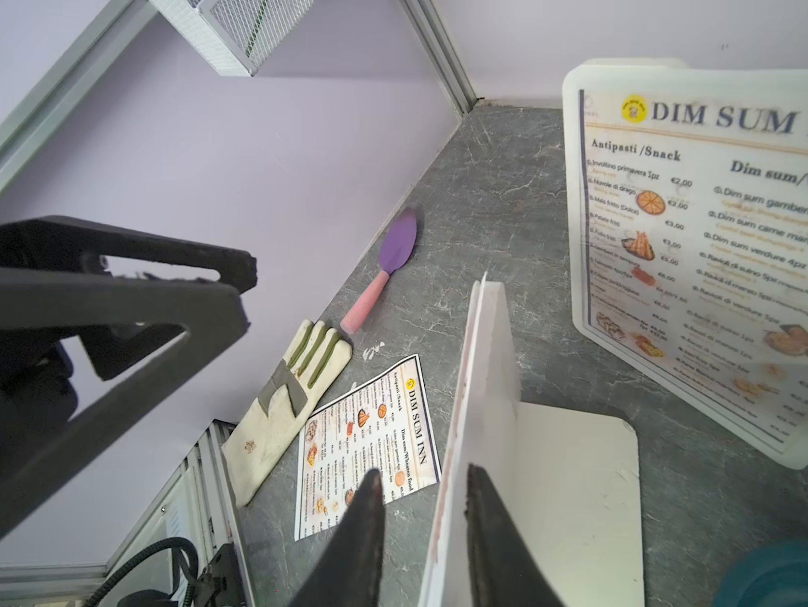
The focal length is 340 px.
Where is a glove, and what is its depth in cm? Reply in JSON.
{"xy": [313, 362], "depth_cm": 51.3}
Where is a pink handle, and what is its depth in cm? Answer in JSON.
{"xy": [360, 309], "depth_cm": 48.4}
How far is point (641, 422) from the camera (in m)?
0.27
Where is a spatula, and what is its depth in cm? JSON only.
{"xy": [401, 235], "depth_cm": 54.2}
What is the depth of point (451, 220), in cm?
50.5
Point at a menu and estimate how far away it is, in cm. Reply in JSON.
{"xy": [742, 197], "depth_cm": 15.2}
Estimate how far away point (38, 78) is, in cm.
35.2
